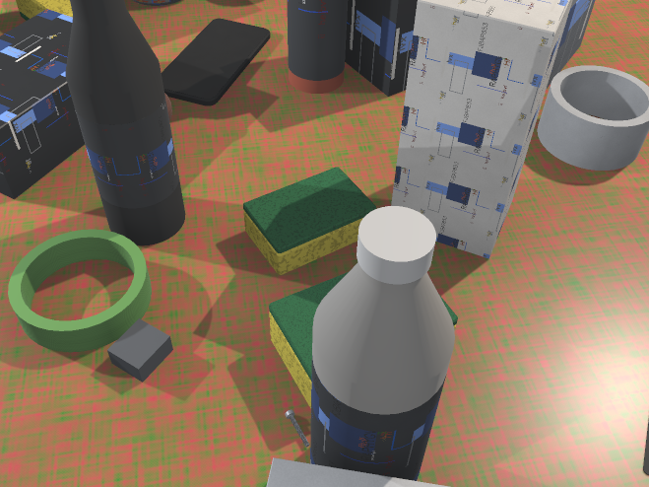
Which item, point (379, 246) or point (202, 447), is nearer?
point (379, 246)

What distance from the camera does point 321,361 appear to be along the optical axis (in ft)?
0.993

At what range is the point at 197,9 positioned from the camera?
785 millimetres

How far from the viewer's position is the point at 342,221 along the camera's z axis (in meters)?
0.514

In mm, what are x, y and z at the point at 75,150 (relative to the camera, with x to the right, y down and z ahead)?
(-218, -81, 607)

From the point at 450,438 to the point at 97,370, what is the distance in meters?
0.233

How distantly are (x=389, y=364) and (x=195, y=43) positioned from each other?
53.0cm

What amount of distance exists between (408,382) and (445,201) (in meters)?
0.246

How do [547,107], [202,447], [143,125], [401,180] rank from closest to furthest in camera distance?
1. [202,447]
2. [143,125]
3. [401,180]
4. [547,107]

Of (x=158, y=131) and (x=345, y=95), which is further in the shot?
(x=345, y=95)

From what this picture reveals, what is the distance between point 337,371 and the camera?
294mm

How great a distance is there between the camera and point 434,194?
0.512 m

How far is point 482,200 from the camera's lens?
0.496 metres

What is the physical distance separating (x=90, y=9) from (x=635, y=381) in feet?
1.372

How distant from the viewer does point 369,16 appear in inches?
25.51

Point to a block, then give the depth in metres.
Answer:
[140, 350], 0.450 metres

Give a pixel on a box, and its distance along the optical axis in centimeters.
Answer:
(1, 107), 54.2 centimeters

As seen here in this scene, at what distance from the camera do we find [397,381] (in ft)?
0.945

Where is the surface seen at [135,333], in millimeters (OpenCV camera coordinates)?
(-125, 60, 459)
